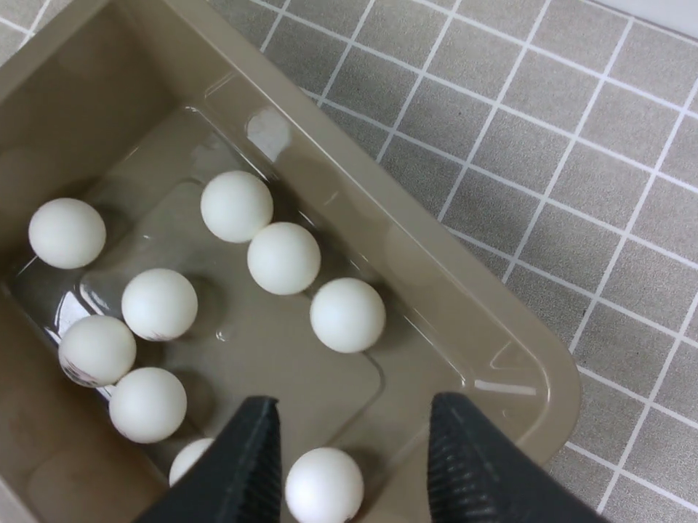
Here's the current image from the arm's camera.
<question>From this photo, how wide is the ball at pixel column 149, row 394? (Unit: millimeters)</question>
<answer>~39 mm.</answer>
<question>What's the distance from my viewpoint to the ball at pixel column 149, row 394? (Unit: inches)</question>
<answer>~13.5 in.</answer>
